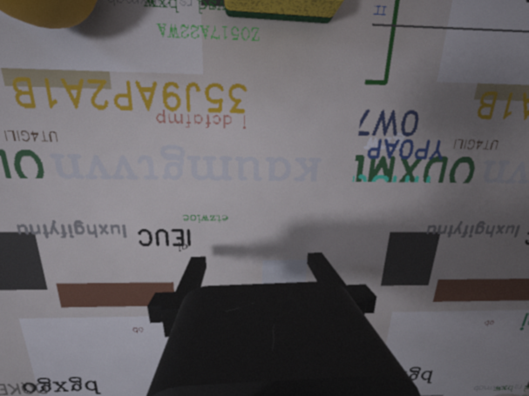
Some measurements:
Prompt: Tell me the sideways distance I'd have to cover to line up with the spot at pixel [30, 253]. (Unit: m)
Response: Left 0.190 m.

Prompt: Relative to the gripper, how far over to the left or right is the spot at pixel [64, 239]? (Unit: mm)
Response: Left 159 mm.

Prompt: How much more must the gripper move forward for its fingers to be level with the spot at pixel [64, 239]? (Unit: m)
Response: ~0.019 m.

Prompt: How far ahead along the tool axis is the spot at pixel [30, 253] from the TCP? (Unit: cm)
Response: ~1.8 cm.

